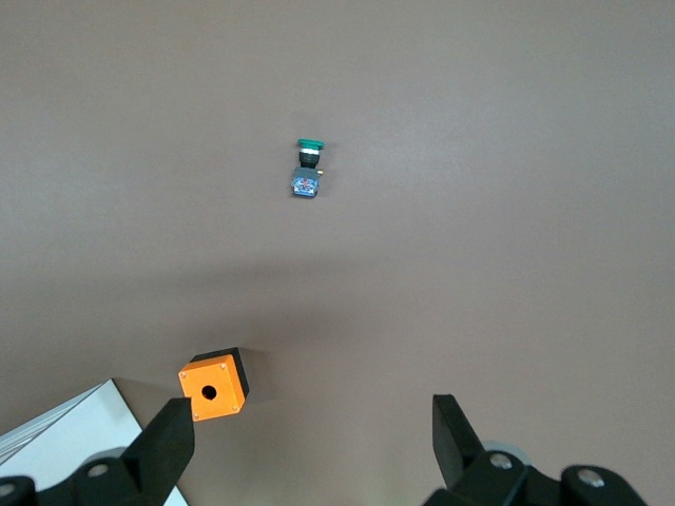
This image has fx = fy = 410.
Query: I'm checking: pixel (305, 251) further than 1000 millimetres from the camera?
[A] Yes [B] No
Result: [B]
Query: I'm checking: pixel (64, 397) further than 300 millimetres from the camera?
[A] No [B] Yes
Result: [B]
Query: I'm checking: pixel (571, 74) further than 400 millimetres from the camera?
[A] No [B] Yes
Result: [B]
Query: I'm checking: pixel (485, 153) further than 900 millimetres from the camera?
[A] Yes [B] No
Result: [B]
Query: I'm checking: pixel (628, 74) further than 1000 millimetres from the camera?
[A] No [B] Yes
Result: [A]
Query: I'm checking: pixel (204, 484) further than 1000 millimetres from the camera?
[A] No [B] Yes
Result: [A]
